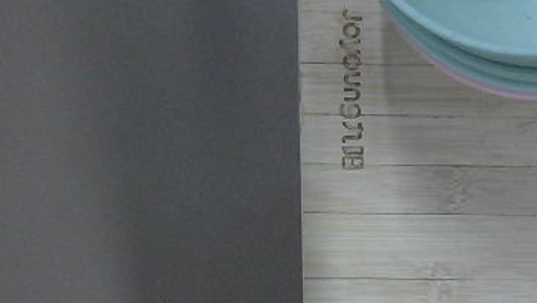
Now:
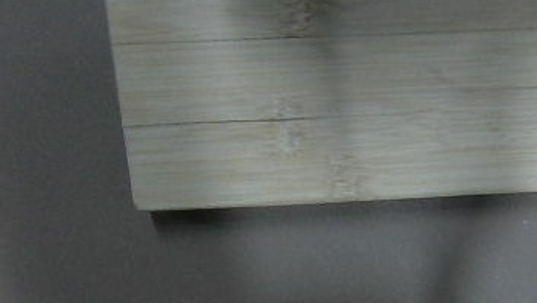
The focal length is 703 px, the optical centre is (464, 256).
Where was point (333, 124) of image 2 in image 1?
[476, 285]
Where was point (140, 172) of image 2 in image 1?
out of view
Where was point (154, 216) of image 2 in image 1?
out of view
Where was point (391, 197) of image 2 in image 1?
out of view
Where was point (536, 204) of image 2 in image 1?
out of view
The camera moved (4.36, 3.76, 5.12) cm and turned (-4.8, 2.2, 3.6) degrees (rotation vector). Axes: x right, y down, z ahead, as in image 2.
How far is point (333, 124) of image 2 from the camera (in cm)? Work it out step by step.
Match in image 1: (476, 285)
Lens distortion: small
With the camera's turn undone = (476, 285) rotated by (4.8, -2.2, -3.6) degrees = (449, 226)
Shift in x = 449 − 333 = 116 px
Pixels from centre = 449 − 464 = -15 px
Depth = (focal length × move right − pixels from centre × move ahead) ÷ shift = (703 × 4.36 − (-15) × 5.12) ÷ 116 = (3065.08 − (-76.8)) ÷ 116 = 3141.88 ÷ 116 = 27.1 cm
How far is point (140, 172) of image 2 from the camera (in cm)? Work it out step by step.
Match in image 1: out of view, so can't triangulate
Estimated depth ≈ 27.2 cm
